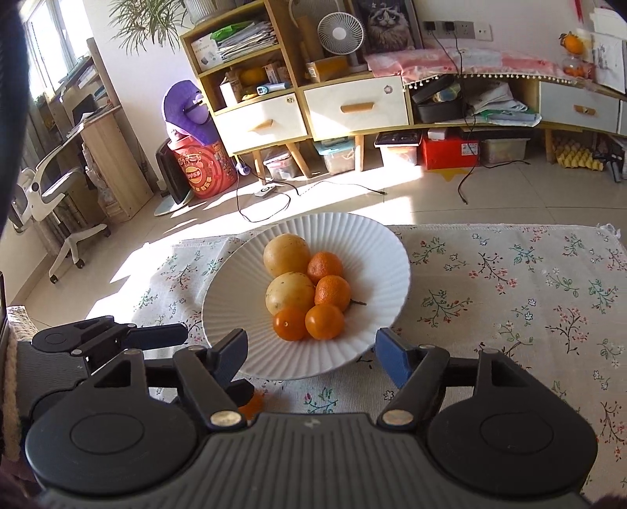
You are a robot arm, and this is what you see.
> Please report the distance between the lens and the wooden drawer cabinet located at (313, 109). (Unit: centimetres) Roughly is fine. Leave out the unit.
97
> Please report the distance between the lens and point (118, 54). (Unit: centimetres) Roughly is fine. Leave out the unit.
104
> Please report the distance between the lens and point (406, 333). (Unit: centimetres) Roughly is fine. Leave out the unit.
25
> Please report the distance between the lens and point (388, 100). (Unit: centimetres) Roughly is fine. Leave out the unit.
89
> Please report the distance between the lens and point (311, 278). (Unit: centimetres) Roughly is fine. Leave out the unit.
29
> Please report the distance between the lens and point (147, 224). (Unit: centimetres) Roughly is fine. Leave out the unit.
144
